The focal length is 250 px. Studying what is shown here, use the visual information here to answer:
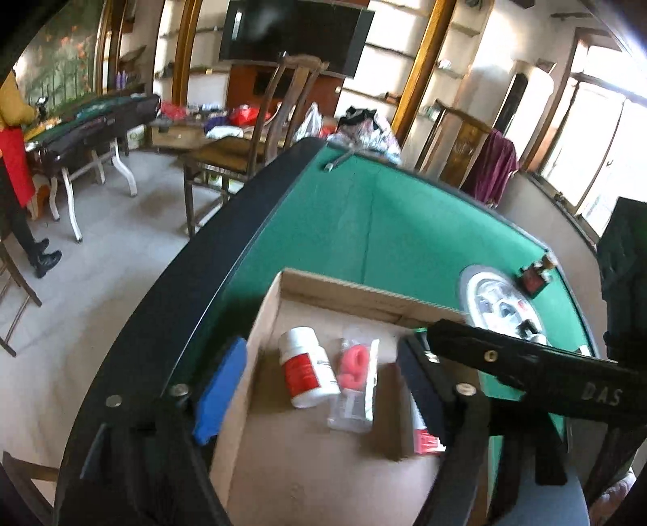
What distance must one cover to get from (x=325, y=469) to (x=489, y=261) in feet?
1.460

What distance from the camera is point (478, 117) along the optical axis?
4.854 feet

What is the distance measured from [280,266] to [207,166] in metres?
0.944

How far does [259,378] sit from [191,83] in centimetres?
282.9

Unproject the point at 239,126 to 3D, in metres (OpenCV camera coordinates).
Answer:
(-0.672, -1.175, 1.669)

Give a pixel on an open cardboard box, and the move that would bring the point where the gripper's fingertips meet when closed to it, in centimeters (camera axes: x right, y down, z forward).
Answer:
(343, 289), offset (1.9, -1.9, 9.0)

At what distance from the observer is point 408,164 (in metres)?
1.969

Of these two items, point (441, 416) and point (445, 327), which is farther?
point (445, 327)

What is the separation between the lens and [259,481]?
0.406 feet

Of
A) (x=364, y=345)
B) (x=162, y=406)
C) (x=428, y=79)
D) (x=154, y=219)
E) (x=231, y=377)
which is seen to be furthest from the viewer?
(x=428, y=79)

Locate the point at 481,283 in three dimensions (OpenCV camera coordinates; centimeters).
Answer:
(25.6, 1.9, 34.4)

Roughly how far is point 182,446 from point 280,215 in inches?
12.30

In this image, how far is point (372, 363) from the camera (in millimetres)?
202

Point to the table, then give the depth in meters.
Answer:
(404,227), 0.391 meters

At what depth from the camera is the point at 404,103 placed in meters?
1.626

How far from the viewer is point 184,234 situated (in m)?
1.231

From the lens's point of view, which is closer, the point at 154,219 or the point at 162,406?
the point at 162,406

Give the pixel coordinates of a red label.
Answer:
(307, 372)

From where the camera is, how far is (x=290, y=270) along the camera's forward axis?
0.710 ft

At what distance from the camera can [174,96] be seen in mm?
1727
